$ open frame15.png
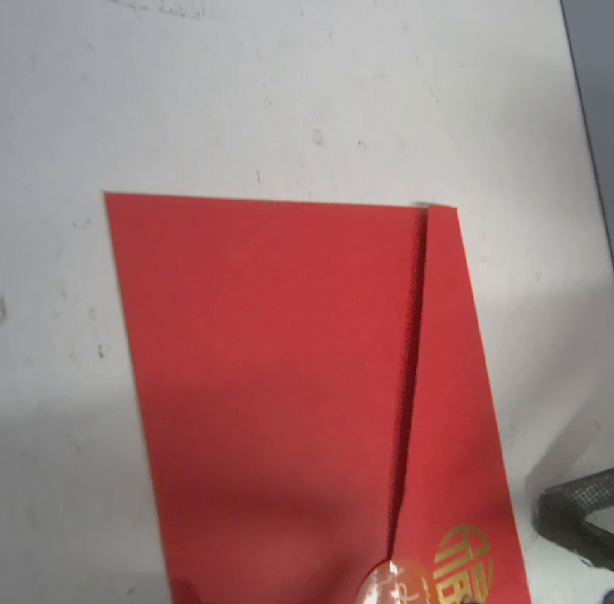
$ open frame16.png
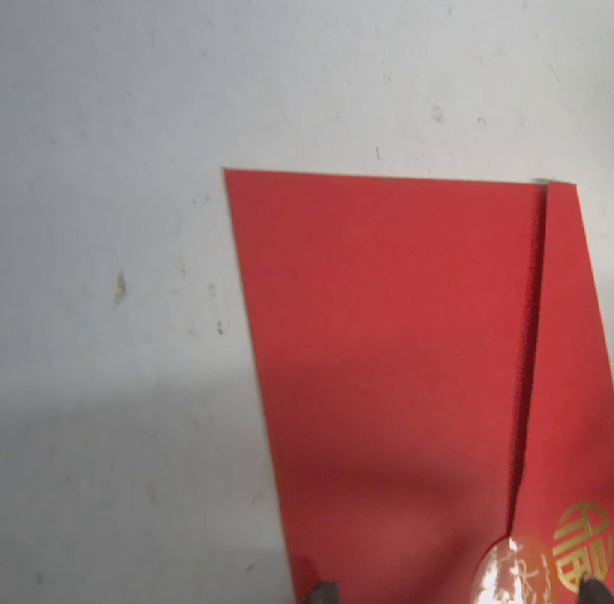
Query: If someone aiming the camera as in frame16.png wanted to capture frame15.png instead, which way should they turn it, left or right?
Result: right
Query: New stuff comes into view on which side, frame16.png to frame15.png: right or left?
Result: right
